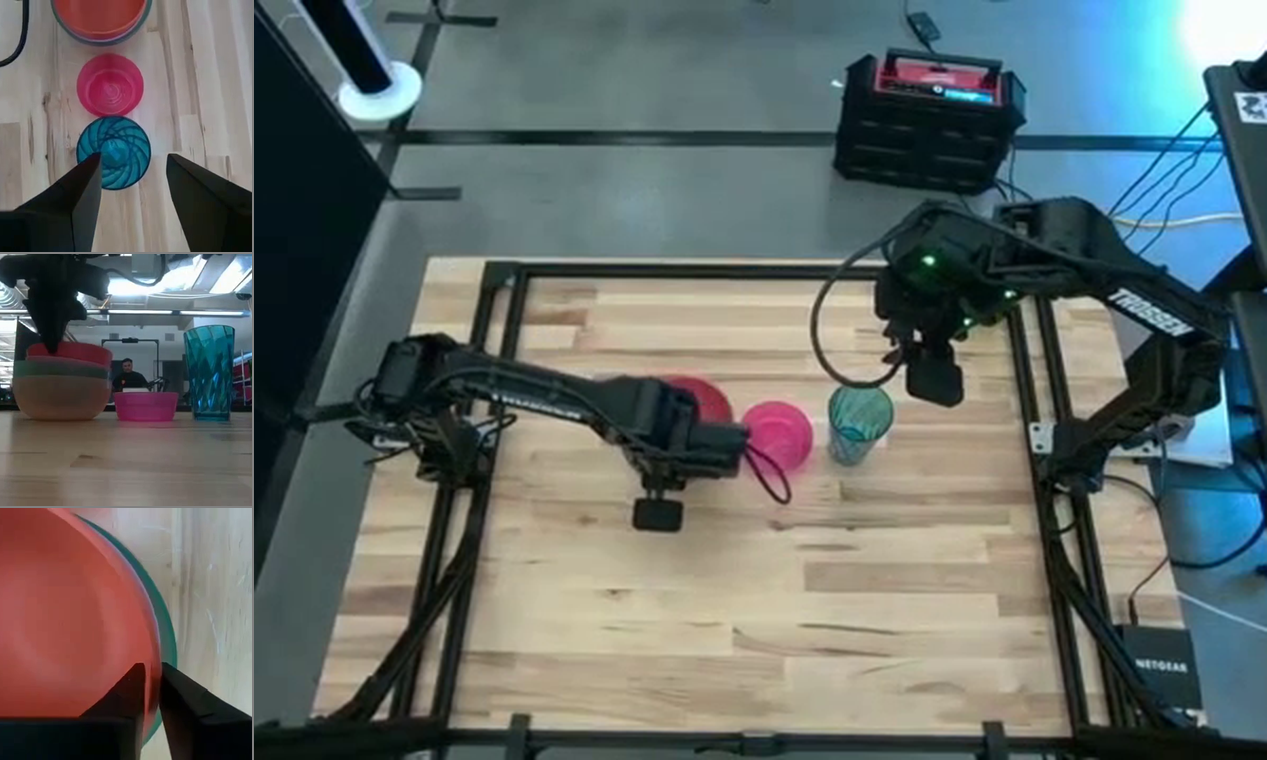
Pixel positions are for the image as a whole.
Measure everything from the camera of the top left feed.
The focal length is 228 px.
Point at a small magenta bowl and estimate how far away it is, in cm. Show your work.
Position in the image: (109, 84)
Opposite edges: (76, 86), (144, 82)
Span in pixels = sqrt((144 - 76)^2 + (86 - 82)^2) = 68 px
Actual span ≈ 12.8 cm
Depth = focal length * actual span / span in pixels = 228 * 12.8 / 68 = 42.9 cm
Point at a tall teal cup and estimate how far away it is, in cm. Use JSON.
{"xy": [114, 152], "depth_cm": 27.0}
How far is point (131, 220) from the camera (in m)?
0.416
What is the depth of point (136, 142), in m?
0.275
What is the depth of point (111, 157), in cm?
26.9
